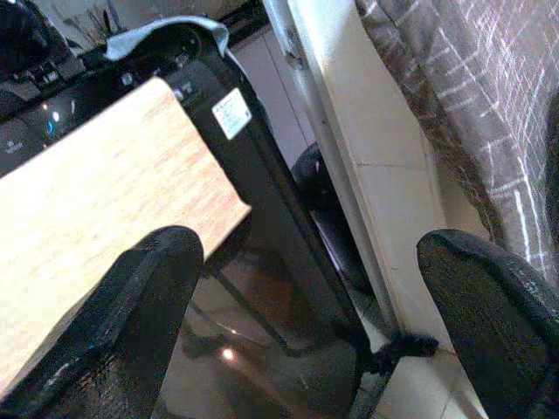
Is the spot at (232, 127) more than 200 millimetres from where the picture was taken?
Answer: yes
Would you say the spot at (74, 236) lies more than 600 millimetres from where the camera is?
Answer: no
The spot at (128, 209) is how far from the camera, in millimetres? No need to be exact. Say it as you would aloud.
Answer: three hundred forty-five millimetres
Depth-wise, how much farther is the spot at (165, 174) than the spot at (426, 27), in millimetres? No need to be exact. Say it as you would aloud.
Answer: one hundred six millimetres
From where this photo was taken, how far away is the spot at (497, 368), in millimetres? No need to be exact. Say it as you would aloud.
Answer: seventy-two millimetres
What is the depth value of the spot at (144, 282), in millimetres? No need to be exact. Say it as you would aloud.
Answer: seventy millimetres
Compute the norm of the vector from the spot at (232, 127) to the spot at (426, 27). Measure in millimetres. No need to be exact. Say it as you would aloud.
Answer: two hundred fifty-six millimetres
